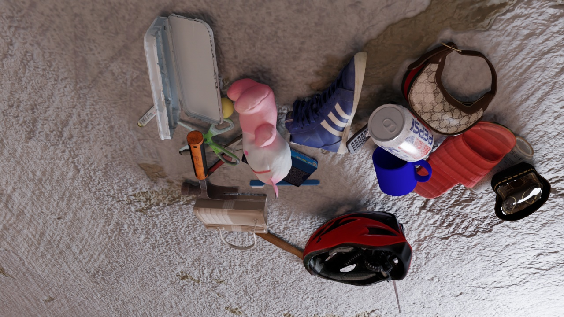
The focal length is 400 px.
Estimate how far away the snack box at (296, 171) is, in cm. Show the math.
Edges: (249, 182), (319, 181)
Real size across the view ≈ 15.3 cm
Apparent size = √((319 − 249)² + (182 − 181)²) = 70 px
Depth = focal length × real size ÷ apparent size = 400 × 15.3 ÷ 70 = 87.4 cm
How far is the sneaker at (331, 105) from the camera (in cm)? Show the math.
Edges: (360, 52), (335, 152)
Real size across the view ≈ 18.4 cm
Apparent size = √((360 − 335)² + (152 − 52)²) = 103 px
Depth = focal length × real size ÷ apparent size = 400 × 18.4 ÷ 103 = 71.5 cm
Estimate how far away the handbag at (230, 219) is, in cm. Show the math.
Edges: (193, 211), (267, 211)
Real size across the view ≈ 19.5 cm
Apparent size = 267 − 193 = 74 px
Depth = focal length × real size ÷ apparent size = 400 × 19.5 ÷ 74 = 105.4 cm
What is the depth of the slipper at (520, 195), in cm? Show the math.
Edges: (492, 188), (550, 188)
Real size across the view ≈ 11.8 cm
Apparent size = 550 − 492 = 58 px
Depth = focal length × real size ÷ apparent size = 400 × 11.8 ÷ 58 = 81.4 cm
